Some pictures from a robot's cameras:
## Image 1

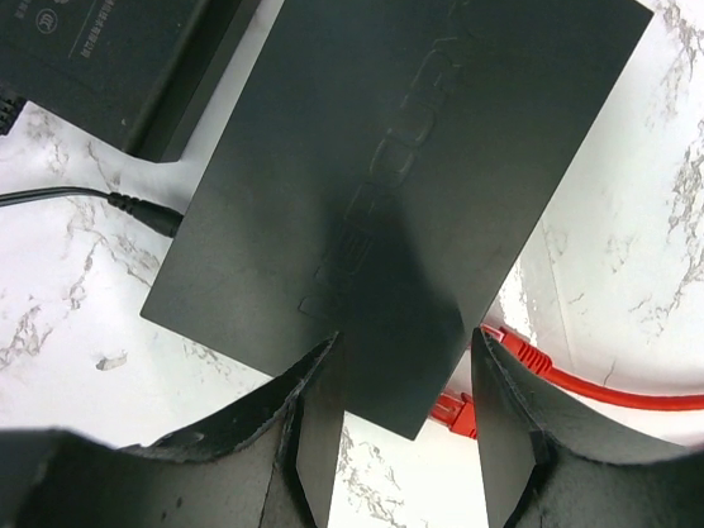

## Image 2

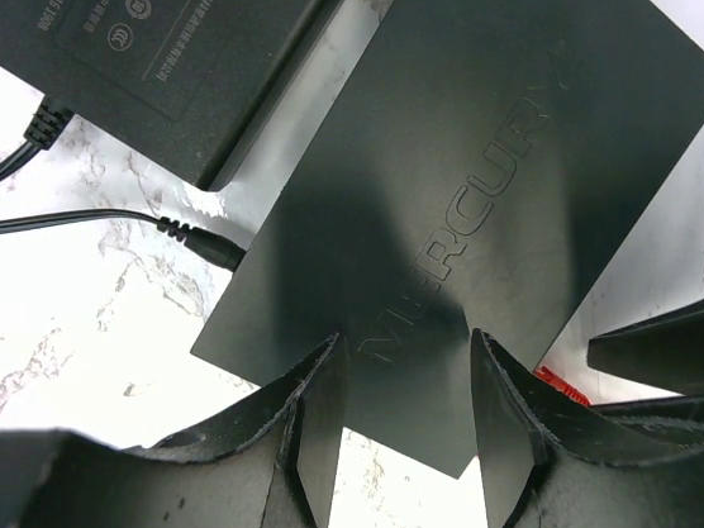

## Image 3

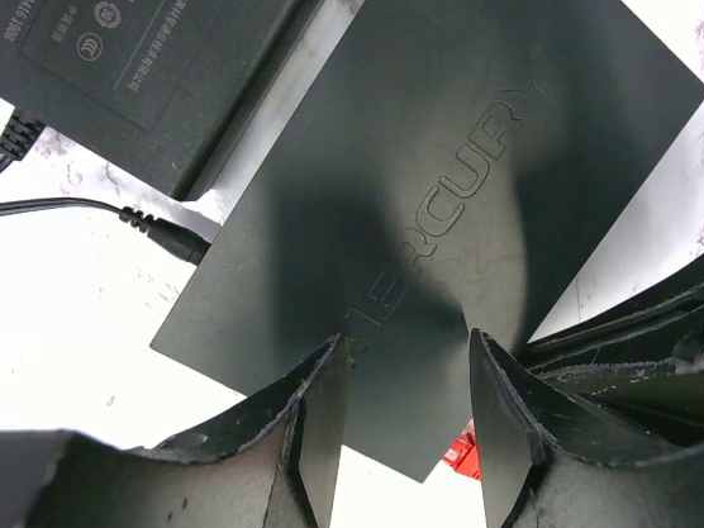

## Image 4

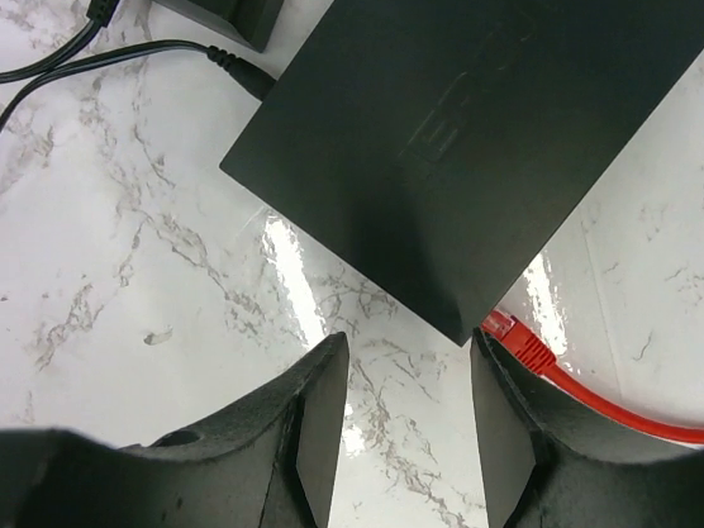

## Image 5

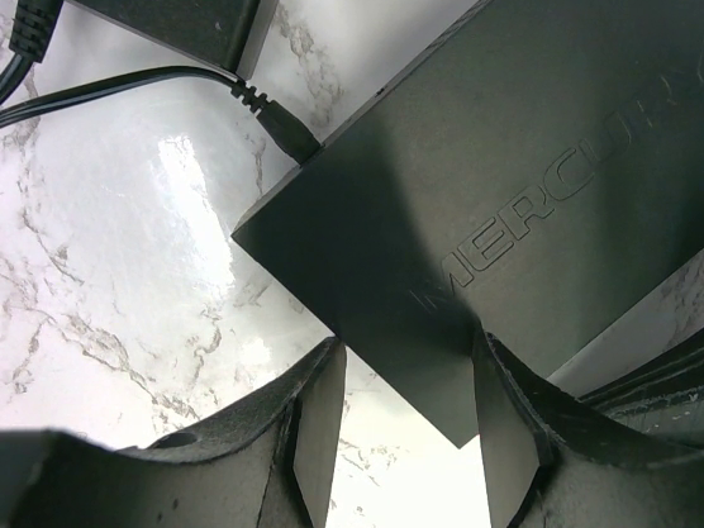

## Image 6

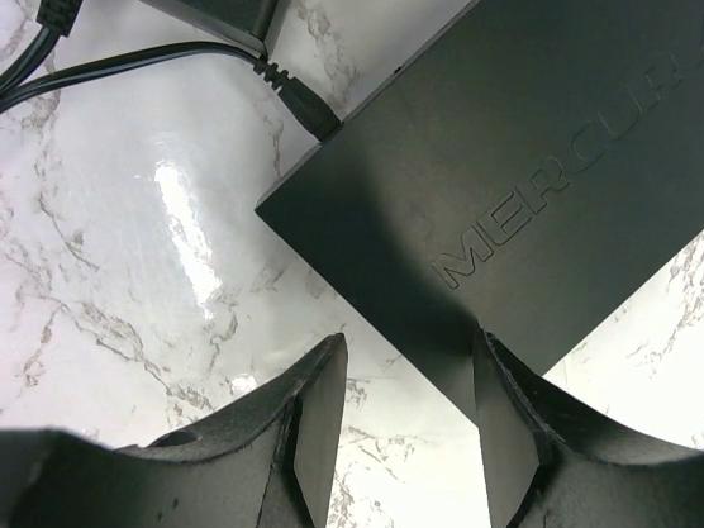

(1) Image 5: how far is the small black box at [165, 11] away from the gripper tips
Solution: That's about 0.101 metres.
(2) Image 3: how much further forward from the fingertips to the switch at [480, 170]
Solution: 0.038 metres more.
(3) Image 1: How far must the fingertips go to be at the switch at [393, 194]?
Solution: 0.047 metres, roughly.
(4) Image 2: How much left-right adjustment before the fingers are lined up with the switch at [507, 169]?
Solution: Something like 0.030 metres to the right.
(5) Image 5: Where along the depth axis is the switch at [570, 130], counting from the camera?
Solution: Roughly 0.134 metres.
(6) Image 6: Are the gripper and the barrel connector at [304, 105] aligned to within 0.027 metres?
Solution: no
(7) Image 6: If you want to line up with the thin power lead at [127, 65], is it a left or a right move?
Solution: Left, that's it.
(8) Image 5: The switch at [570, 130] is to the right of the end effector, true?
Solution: yes
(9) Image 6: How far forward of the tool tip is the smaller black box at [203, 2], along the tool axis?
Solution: 0.029 metres in the pointing direction.
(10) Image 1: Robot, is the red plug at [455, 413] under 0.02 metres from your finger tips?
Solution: no
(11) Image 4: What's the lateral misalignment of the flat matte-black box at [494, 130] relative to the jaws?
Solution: Maybe 0.028 metres to the right.
